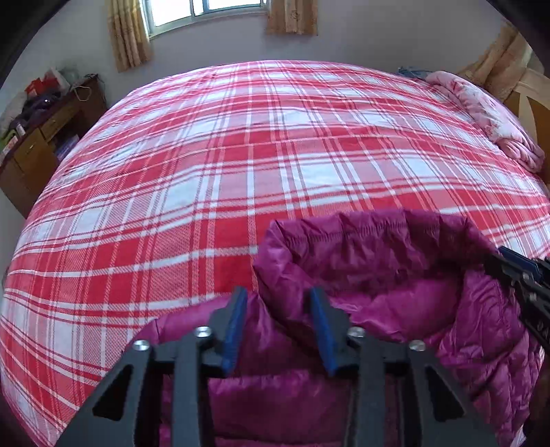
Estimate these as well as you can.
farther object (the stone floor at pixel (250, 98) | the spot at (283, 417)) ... not in the image
line length the spot at (441, 316) to the spot at (253, 346) ... 5.8 inches
estimated depth of the bed at pixel (258, 154) ... 10.1 inches
